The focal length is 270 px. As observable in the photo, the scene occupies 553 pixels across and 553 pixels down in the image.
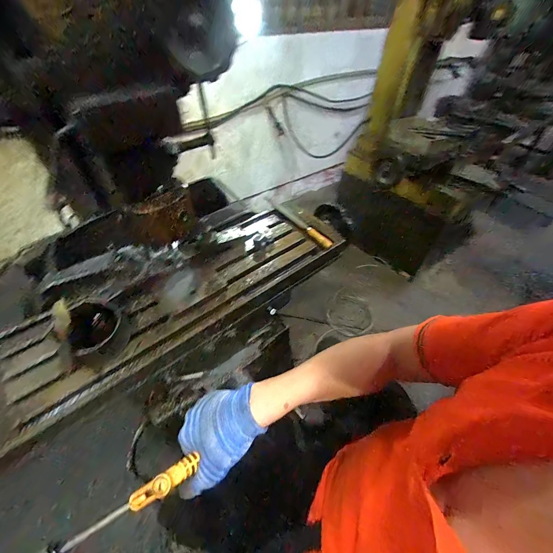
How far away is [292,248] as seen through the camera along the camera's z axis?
0.681 meters

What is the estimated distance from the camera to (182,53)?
1.308 ft

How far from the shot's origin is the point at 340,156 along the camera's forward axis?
2208mm

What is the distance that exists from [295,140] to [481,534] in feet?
6.891

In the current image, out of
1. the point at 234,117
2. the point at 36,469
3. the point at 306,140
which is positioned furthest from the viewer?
the point at 306,140

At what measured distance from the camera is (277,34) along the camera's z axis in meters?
1.394

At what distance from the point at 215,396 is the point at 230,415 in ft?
0.133

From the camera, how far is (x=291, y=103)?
6.412 feet

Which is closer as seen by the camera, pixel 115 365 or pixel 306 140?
pixel 115 365

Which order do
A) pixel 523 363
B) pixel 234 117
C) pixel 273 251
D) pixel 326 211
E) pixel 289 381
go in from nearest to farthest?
pixel 523 363
pixel 289 381
pixel 273 251
pixel 326 211
pixel 234 117

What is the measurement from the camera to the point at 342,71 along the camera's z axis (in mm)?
1673

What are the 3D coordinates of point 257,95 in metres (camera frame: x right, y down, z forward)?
(-0.130, -1.215, 1.804)

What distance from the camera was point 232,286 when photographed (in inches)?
23.30

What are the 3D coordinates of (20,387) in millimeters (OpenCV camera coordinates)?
(-421, 183, 443)

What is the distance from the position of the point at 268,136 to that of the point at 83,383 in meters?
1.855

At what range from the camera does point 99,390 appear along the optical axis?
1.485 feet

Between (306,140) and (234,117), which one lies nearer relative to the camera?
(234,117)

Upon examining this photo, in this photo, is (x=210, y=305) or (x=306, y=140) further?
(x=306, y=140)

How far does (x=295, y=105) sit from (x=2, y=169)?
5.796 ft

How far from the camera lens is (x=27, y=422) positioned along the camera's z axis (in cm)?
41.8

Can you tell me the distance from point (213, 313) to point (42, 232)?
4.131ft

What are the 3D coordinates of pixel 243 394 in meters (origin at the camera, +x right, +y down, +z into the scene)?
(-0.041, 0.148, 0.338)

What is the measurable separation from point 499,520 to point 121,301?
0.591m
